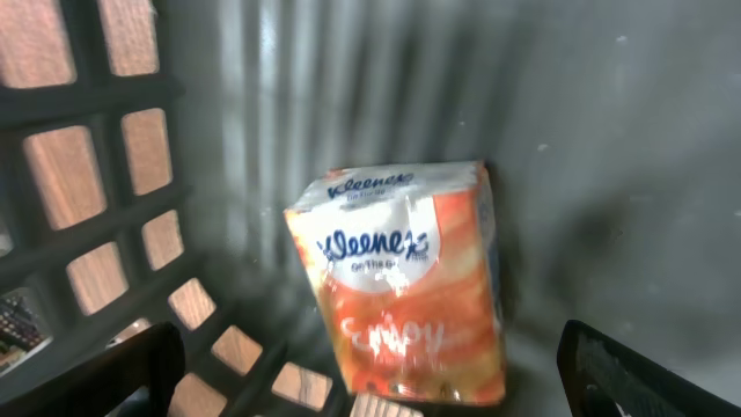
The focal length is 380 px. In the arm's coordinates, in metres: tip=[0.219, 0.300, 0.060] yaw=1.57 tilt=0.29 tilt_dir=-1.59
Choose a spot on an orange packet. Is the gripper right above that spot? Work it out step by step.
Orange packet: at (391, 224)
Where the gripper would land: (380, 310)
Offset right in the image ≈ 0.002 m
Offset up in the image ≈ 0.027 m
Image right, in the arm's axes = (cos(yaw), sin(yaw)) = (cos(1.57), sin(1.57)) = (0.001, 1.000)
Image up, in the arm's axes = (-sin(yaw), cos(yaw)) = (-1.000, 0.001)
Move = offset right * image right + offset up * image up = 0.002 * (0.001, 1.000) + 0.027 * (-1.000, 0.001) = (-0.027, 0.002) m
Goal = tip + move = (0.219, 0.300) + (-0.027, 0.002) = (0.192, 0.302) m
Length of the move = sqrt((-0.027)^2 + 0.002^2) = 0.027 m
Lined up (within 0.02 m)? 0.027 >= 0.02, so no
